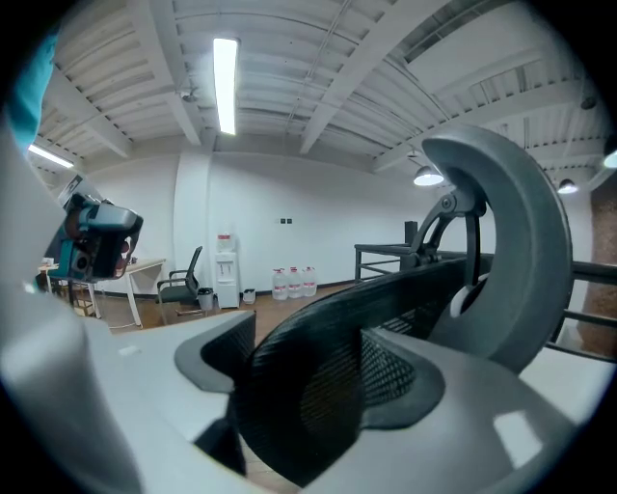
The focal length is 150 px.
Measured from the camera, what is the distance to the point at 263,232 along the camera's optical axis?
8.661ft

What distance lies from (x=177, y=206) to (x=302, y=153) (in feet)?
8.874

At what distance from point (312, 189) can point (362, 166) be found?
5.130ft

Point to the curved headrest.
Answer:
[521, 241]

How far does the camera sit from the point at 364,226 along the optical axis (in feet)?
10.486

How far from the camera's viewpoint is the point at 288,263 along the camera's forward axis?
2729mm

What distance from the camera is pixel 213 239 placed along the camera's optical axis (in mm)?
2379

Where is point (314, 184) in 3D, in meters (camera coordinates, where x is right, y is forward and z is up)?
(0.159, 2.947, 1.179)

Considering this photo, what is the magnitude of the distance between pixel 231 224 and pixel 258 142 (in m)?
1.810

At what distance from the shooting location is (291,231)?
2.773m

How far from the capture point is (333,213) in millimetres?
3006

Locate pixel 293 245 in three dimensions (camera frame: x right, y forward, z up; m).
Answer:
(-0.261, 2.771, -0.089)

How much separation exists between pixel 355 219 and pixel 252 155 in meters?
2.578

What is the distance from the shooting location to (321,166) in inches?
118.72

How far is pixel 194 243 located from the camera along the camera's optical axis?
2.196 metres
